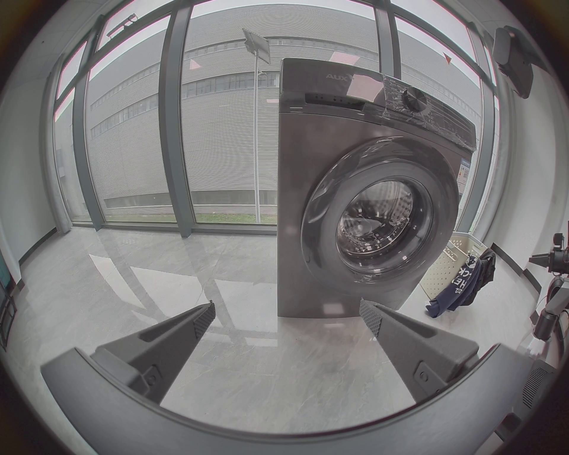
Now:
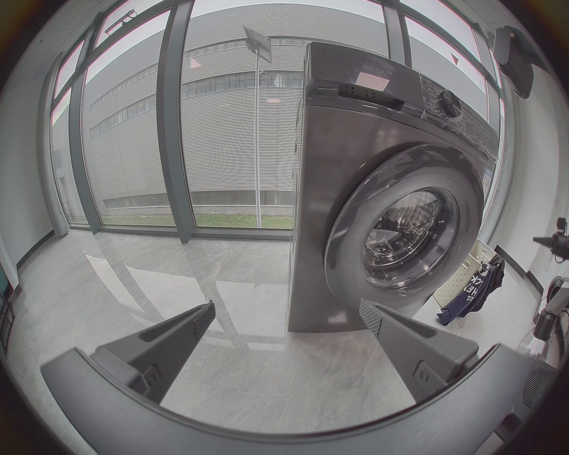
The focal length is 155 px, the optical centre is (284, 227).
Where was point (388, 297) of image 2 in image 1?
[368, 283]
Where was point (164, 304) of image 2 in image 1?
[162, 293]
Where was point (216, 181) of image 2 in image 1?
[214, 179]
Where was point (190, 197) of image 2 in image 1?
[191, 196]
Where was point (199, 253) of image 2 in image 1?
[198, 247]
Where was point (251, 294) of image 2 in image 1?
[246, 283]
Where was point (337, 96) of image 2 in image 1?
[307, 104]
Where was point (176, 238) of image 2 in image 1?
[177, 233]
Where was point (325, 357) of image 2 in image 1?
[312, 341]
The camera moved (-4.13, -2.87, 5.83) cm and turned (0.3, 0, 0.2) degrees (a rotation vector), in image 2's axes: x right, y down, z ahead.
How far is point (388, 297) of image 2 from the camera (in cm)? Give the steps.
Match in image 1: (368, 283)
Lens distortion: too large to triangulate
Depth ≈ 38.5 cm
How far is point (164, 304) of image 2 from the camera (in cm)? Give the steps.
Match in image 1: (162, 293)
Lens distortion: too large to triangulate
Depth ≈ 59.8 cm
